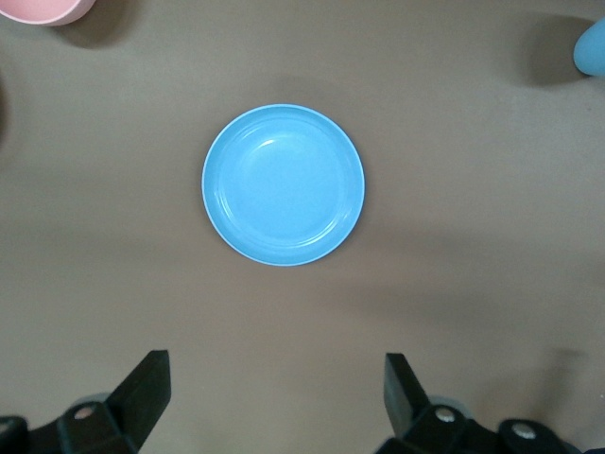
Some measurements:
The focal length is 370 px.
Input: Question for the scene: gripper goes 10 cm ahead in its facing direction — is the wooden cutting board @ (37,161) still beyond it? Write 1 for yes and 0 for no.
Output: I can't find the wooden cutting board in this picture.
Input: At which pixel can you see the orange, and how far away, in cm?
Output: I can't find the orange in this picture.
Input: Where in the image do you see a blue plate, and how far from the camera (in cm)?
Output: (282,184), 46.3 cm
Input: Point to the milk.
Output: I'd need a view that shows the milk, and this one doesn't.
